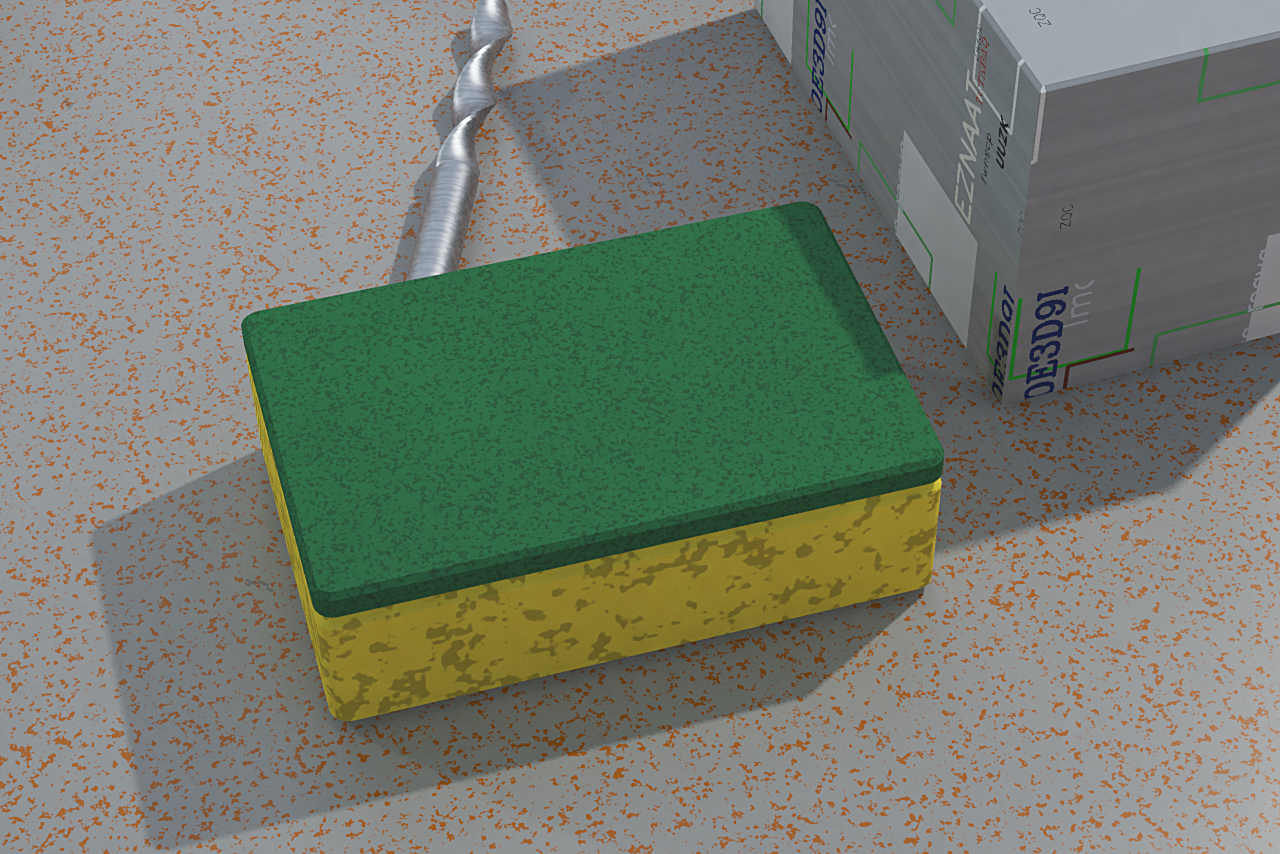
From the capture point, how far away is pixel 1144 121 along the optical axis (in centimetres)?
43.7

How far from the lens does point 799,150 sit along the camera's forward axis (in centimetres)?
52.8

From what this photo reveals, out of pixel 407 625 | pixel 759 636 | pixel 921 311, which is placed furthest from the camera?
pixel 921 311

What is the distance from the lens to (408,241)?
511 millimetres

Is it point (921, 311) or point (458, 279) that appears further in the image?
point (921, 311)

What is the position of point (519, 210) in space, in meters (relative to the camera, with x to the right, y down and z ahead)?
(-0.024, -0.043, 0.517)

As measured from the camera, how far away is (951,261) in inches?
19.00

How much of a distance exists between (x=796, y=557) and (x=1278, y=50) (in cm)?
11.7

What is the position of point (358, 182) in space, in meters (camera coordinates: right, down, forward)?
(-0.057, -0.049, 0.523)

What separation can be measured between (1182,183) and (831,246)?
0.202 feet

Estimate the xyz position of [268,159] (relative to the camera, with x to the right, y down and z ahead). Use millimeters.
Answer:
(-75, -54, 528)

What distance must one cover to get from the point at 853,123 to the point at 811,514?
0.12 m

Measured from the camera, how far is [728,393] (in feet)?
1.42

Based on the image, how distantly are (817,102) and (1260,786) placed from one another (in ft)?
0.60

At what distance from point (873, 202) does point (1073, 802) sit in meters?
0.15

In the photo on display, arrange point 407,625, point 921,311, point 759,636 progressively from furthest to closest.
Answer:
point 921,311
point 759,636
point 407,625

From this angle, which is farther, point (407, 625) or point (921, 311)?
point (921, 311)

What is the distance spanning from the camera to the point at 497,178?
0.52 metres

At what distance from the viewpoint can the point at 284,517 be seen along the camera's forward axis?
0.44 m

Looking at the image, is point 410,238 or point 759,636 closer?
point 759,636

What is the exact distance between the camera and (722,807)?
16.35 inches

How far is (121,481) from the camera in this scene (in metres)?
0.47

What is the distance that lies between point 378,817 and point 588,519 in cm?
5.8
